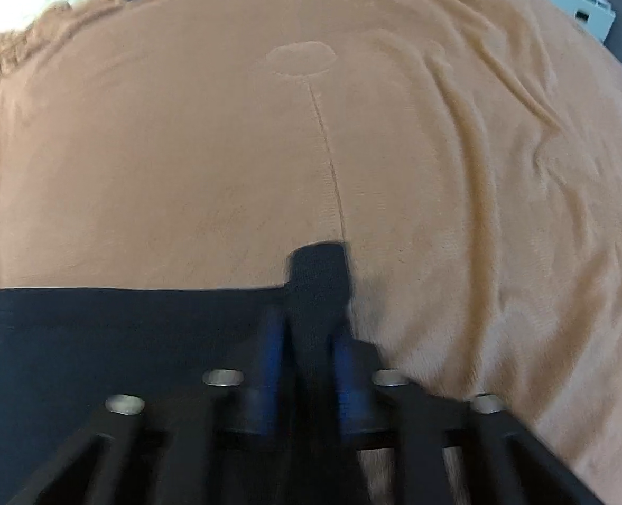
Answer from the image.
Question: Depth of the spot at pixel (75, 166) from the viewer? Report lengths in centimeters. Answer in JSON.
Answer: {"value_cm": 16.9}

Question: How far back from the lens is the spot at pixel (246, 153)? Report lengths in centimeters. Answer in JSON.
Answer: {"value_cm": 16.2}

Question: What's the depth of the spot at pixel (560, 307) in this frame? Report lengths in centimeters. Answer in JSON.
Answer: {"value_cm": 12.1}

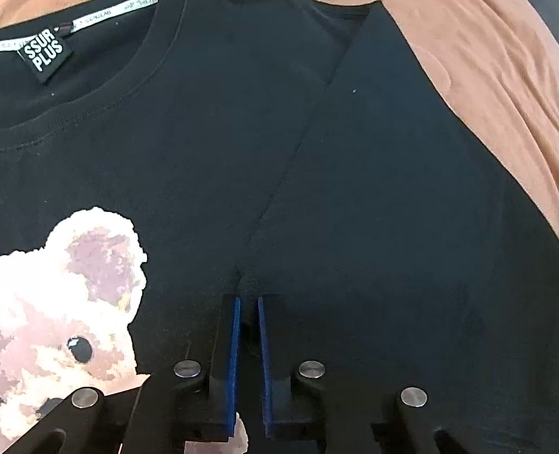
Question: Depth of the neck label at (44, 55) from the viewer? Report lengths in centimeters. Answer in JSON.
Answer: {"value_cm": 13.4}

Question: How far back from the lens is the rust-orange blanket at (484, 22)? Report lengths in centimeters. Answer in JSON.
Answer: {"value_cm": 23.7}

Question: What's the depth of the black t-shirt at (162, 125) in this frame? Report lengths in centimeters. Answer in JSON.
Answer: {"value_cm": 14.3}

